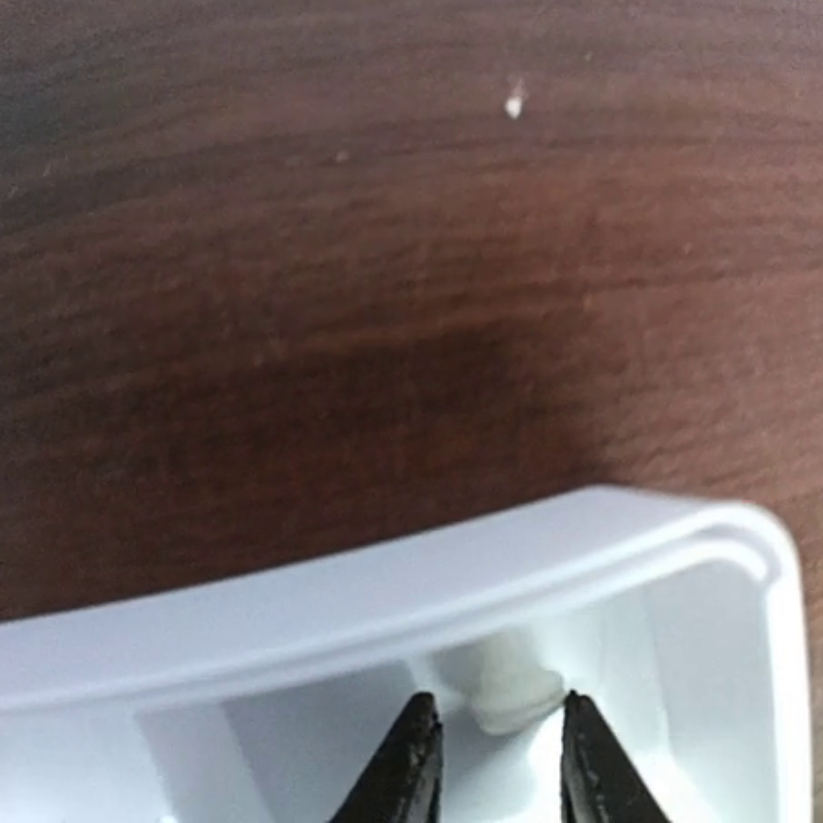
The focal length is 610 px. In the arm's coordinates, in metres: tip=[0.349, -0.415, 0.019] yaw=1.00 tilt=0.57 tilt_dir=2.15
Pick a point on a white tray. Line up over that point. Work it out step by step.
White tray: pixel (235, 700)
Where the gripper would land: (496, 713)
Gap right in the image ≈ -0.045 m
Gap up in the image ≈ 0.002 m
Image right, in the arm's axes = (cos(yaw), sin(yaw)) = (cos(1.00), sin(1.00)) = (0.540, 0.841)
Image up, in the arm's axes = (-sin(yaw), cos(yaw)) = (-0.841, 0.540)
Move = gap right × image right + gap up × image up = -0.045 × (0.540, 0.841) + 0.002 × (-0.841, 0.540) = (-0.026, -0.037) m
Goal = tip + move = (0.349, -0.415) + (-0.026, -0.037) = (0.323, -0.452) m
Distance to move = √((-0.026)² + (-0.037)²) = 0.045 m
Lined up already (within 0.02 m)? 0.045 ≥ 0.02, so no
